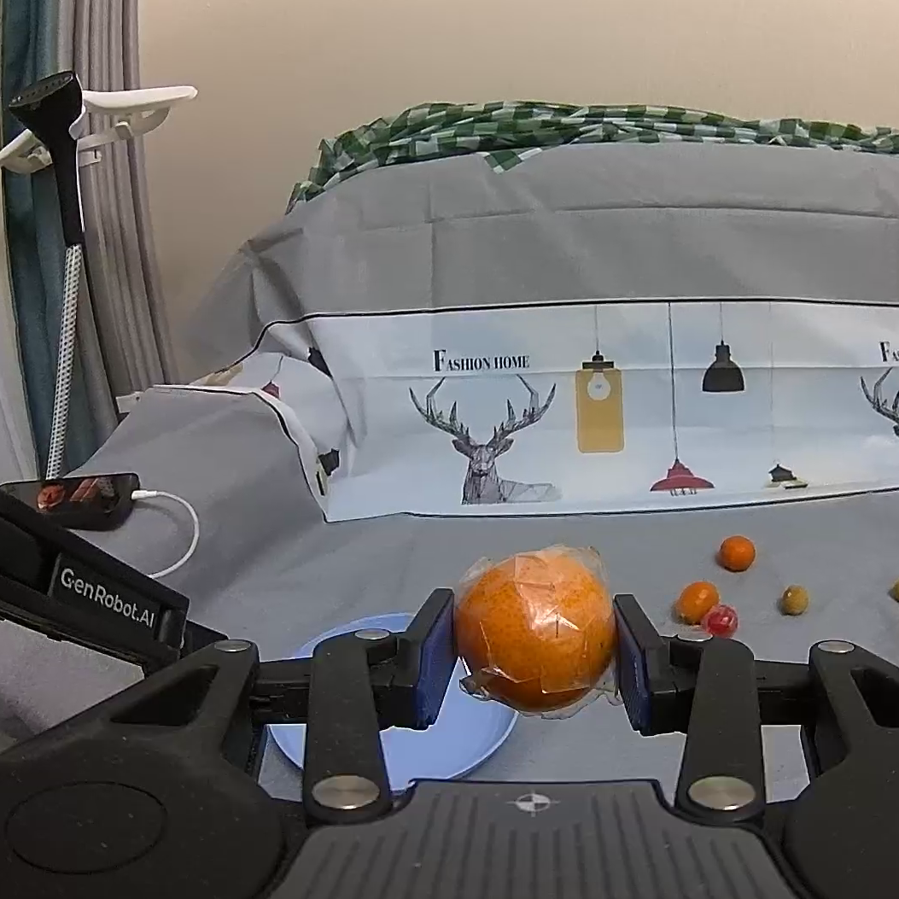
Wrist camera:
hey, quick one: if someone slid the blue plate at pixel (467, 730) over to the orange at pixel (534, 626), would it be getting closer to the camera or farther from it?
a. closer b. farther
a
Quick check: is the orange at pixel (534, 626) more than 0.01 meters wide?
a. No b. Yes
b
